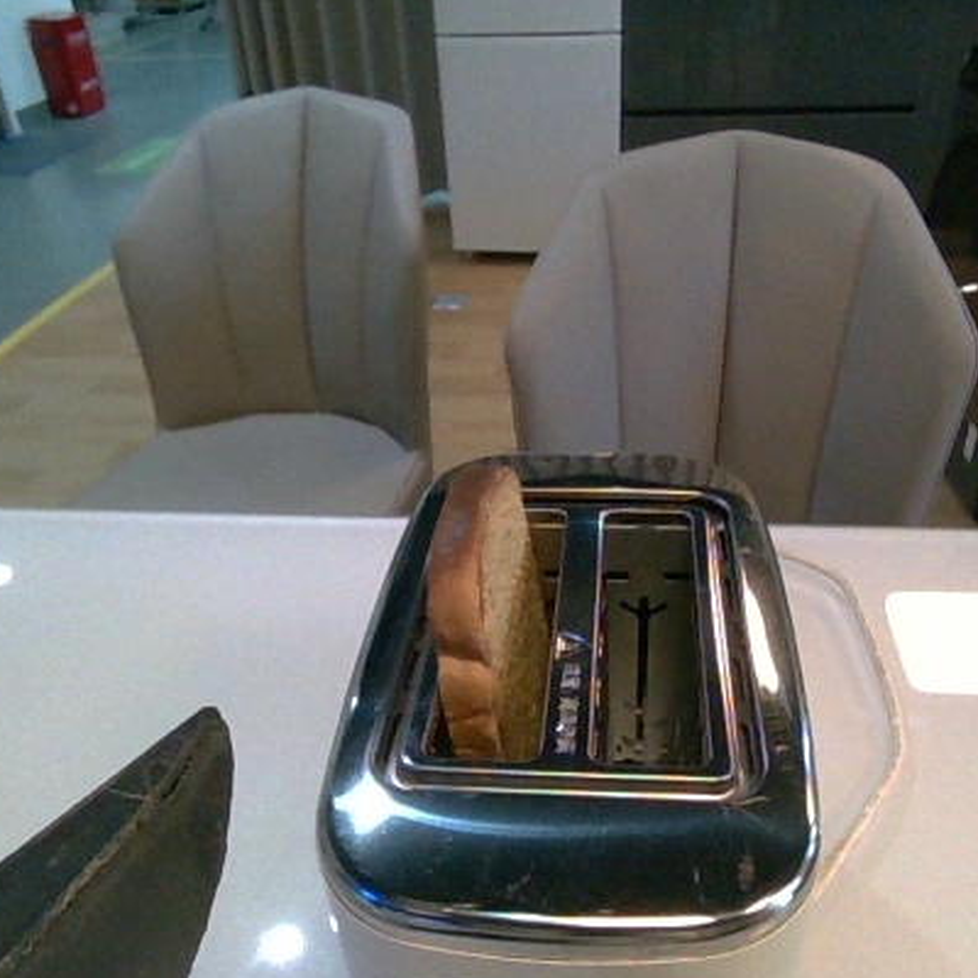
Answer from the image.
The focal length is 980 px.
gripper-frame vertical shift to the silver toaster near (575, 878): Down by 14.5 centimetres
tool tip to the silver toaster near (575, 878) along axis: 10.6 centimetres
